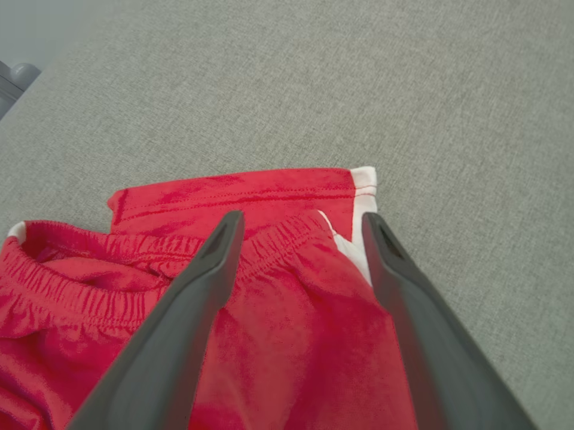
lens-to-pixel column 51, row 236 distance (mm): 171
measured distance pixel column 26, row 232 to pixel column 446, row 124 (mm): 262
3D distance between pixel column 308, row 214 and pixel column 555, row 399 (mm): 170
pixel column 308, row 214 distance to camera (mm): 150
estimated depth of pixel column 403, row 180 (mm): 173
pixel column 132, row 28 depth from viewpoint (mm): 241
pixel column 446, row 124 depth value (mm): 179
